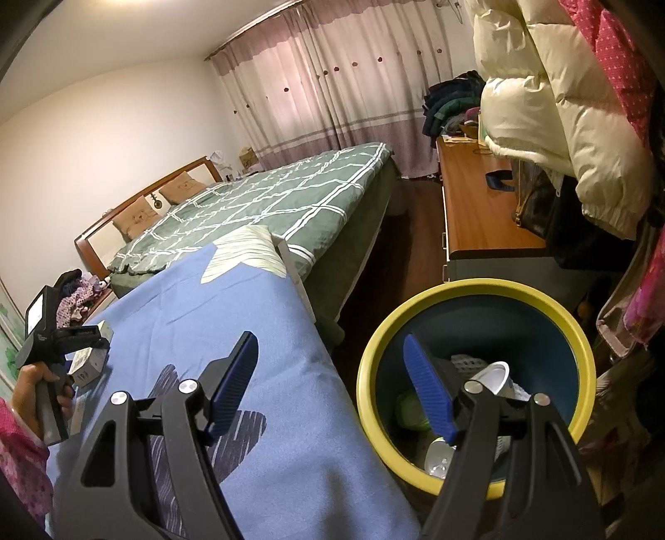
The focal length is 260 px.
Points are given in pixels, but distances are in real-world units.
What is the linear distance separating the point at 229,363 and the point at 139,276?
1699 millimetres

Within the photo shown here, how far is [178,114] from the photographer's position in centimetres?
230.8

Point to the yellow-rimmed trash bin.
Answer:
(477,290)

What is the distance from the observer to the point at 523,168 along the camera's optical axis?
444 millimetres

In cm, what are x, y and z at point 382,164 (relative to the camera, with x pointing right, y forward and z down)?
(37.0, 164.4, -74.5)

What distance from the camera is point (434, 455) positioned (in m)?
0.214

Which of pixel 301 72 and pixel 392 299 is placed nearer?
pixel 392 299

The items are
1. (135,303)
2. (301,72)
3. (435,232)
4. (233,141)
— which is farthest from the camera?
(233,141)

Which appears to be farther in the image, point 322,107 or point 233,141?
point 233,141

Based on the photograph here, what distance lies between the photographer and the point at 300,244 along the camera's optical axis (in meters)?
0.799

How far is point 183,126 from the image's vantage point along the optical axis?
7.896 ft

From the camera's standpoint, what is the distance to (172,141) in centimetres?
231.3

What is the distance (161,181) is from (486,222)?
9.573ft

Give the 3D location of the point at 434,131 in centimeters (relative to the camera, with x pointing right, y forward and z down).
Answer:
(90.7, 183.0, -121.5)

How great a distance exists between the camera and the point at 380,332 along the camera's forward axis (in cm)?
25.5

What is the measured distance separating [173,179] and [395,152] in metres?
2.479

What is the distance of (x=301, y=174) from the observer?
1.709 metres

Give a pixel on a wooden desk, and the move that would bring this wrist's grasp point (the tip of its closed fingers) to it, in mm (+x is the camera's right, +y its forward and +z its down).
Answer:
(477, 207), offset (440, 525, -229)

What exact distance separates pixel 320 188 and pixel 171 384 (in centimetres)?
115.5
